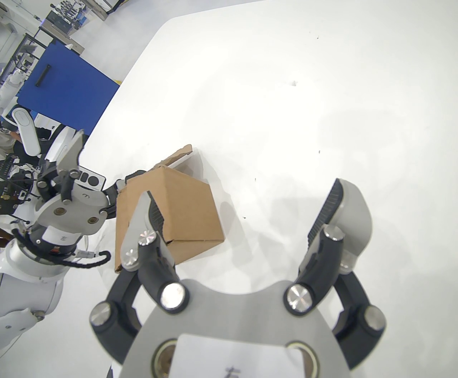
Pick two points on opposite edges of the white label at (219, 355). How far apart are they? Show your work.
Physical span ≈ 3.4 cm
Edge pixels: (173, 355), (301, 355)
Span in pixels = 301 - 173 = 128 px
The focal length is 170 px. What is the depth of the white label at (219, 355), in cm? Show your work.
Depth = focal length · physical span / span in pixels = 170 · 3.4 / 128 = 4.5 cm
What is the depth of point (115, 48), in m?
2.88
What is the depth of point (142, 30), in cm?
257.1
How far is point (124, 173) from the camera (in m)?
0.34
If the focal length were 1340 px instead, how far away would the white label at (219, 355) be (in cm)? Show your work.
Depth = focal length · physical span / span in pixels = 1340 · 3.4 / 128 = 35.6 cm
